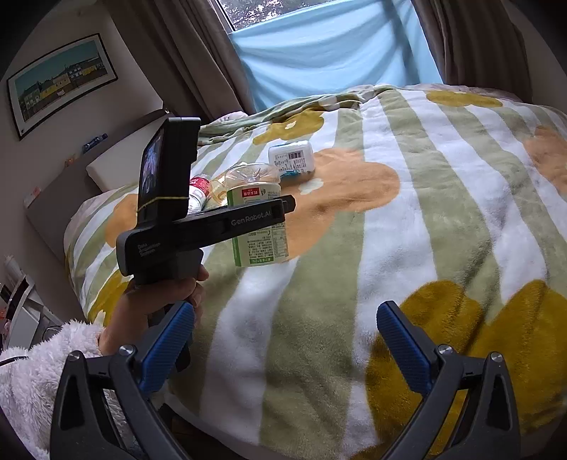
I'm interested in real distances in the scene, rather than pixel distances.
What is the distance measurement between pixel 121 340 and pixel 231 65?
129.1 centimetres

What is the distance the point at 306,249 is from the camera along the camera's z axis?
24.6cm

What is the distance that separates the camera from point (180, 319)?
0.320 ft

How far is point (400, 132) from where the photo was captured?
36.9cm

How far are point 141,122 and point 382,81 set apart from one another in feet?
4.54

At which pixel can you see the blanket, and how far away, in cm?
(443, 198), 20.5 cm

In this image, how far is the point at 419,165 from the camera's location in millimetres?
275

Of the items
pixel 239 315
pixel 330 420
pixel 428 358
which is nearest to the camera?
pixel 428 358

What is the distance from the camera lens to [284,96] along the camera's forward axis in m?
1.08

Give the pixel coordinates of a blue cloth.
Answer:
[333, 53]

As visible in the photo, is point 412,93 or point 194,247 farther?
point 412,93

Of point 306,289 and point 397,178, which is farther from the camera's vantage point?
point 397,178

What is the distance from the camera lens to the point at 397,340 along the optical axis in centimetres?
8.6

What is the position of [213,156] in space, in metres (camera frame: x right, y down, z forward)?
(-0.243, -0.297, 0.692)

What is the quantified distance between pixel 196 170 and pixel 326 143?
437mm

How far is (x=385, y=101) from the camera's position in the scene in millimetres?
488

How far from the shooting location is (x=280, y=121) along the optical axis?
0.73 metres

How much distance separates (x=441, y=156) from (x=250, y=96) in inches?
45.46

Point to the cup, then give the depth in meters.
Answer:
[260, 246], 0.208 meters

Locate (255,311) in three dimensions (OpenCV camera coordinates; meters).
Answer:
(-0.028, 0.069, 0.205)
